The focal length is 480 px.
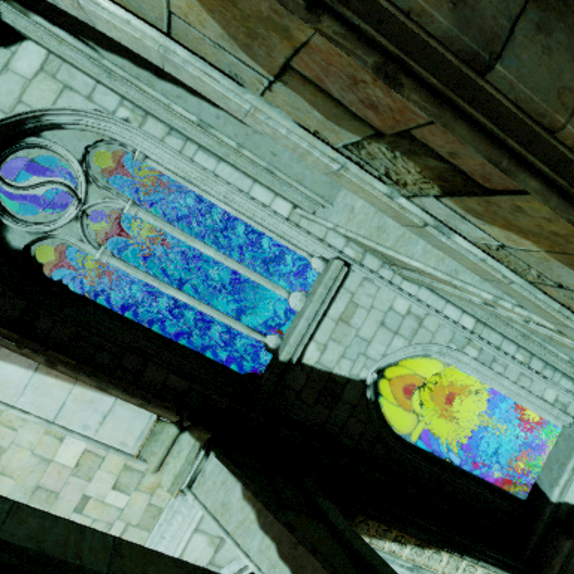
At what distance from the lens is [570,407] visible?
9.59 m

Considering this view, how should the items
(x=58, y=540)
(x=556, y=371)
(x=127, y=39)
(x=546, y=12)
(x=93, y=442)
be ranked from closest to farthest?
(x=546, y=12), (x=127, y=39), (x=58, y=540), (x=93, y=442), (x=556, y=371)

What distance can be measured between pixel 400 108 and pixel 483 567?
9214 mm

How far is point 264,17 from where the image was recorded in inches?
80.3

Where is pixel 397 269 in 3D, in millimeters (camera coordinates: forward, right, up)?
(7625, 1770, 318)

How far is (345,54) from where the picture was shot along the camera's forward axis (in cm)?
198

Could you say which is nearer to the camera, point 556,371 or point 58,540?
point 58,540

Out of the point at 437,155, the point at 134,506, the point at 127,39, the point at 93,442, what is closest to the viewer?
the point at 437,155

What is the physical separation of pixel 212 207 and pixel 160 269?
437cm

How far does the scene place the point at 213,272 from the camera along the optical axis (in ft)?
51.0

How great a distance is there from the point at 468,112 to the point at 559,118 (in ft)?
1.14

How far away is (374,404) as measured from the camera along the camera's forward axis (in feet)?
27.7

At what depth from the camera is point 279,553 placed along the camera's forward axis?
19.9ft

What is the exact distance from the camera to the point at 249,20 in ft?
7.03

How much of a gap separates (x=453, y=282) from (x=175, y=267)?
25.5 feet

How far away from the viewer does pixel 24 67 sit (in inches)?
240

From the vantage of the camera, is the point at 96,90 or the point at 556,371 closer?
the point at 96,90

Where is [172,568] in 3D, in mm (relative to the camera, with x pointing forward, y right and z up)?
(3978, -896, -2179)

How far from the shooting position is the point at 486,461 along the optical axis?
14.1m

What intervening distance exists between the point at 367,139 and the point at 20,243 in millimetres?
5855

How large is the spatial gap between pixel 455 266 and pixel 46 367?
545cm

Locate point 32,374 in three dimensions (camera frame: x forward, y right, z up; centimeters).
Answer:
(645, -334, -112)

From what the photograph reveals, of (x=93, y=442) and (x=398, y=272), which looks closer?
(x=93, y=442)
